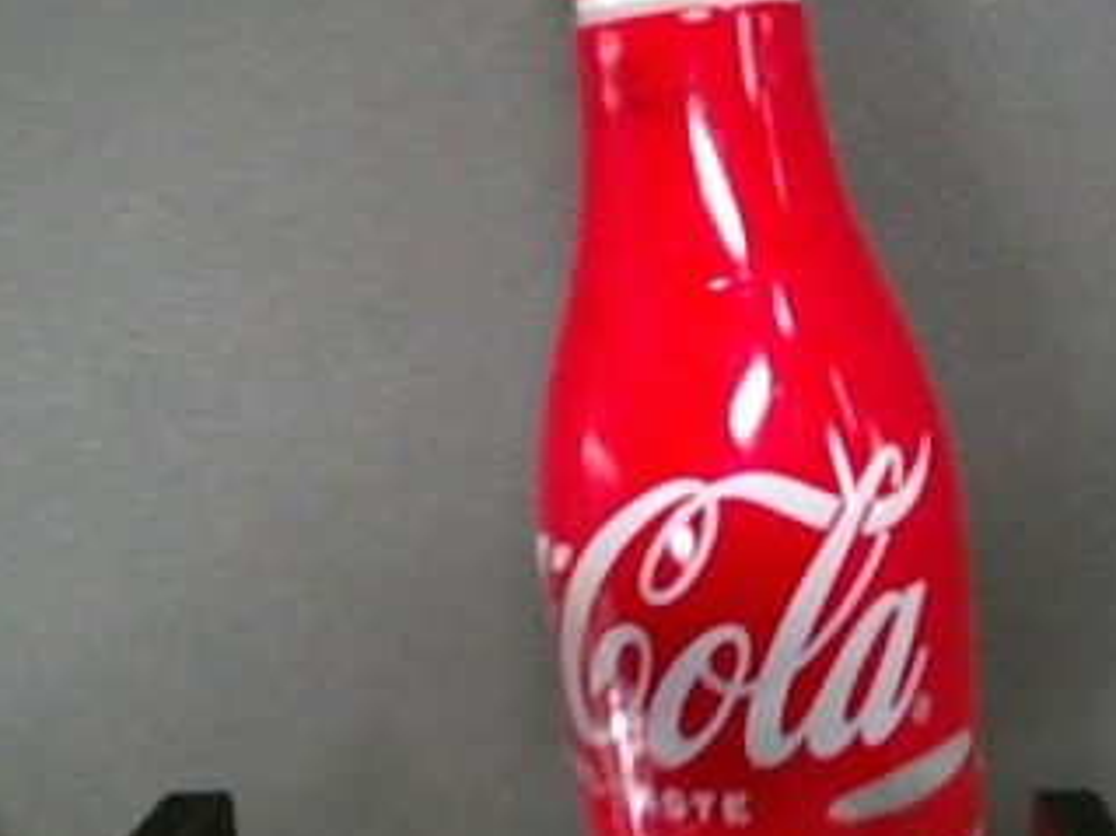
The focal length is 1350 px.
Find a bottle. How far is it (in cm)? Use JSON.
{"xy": [753, 561], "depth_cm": 14.3}
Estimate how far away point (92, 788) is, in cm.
20.9
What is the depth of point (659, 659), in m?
0.15
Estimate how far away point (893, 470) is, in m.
0.15
